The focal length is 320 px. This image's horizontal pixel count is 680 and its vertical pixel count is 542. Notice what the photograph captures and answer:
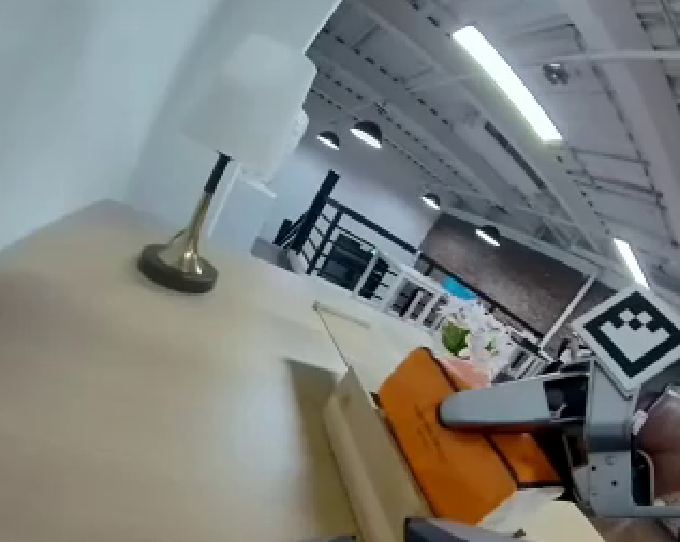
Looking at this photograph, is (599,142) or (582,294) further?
(582,294)

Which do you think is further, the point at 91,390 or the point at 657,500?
the point at 91,390

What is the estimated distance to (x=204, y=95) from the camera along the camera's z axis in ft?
1.416

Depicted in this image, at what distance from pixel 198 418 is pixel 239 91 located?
413 millimetres

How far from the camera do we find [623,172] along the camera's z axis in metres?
2.722

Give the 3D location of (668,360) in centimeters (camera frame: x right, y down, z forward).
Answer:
(20.5, 4.1, 13.8)

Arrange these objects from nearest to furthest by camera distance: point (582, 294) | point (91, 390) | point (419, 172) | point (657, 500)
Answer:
1. point (657, 500)
2. point (91, 390)
3. point (582, 294)
4. point (419, 172)

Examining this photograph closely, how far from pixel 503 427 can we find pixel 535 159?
434.9 cm

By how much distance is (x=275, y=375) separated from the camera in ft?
1.321

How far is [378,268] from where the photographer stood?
3841mm

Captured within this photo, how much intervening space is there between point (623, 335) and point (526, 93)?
8.587ft

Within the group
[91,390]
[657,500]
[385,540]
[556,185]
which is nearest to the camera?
[657,500]

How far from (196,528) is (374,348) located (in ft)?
1.116

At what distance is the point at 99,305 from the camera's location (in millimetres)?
359

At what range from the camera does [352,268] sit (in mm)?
4029

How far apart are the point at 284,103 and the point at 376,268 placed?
11.084ft

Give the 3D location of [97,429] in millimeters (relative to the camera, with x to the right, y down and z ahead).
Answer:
(-199, 111, 210)

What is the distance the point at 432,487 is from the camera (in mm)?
186

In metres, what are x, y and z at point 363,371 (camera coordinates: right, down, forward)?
(0.027, 0.118, 0.368)

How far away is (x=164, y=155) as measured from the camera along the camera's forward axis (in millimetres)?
956

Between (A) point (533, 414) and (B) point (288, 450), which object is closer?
(A) point (533, 414)

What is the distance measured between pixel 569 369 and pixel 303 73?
19.80 inches

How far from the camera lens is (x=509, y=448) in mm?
171
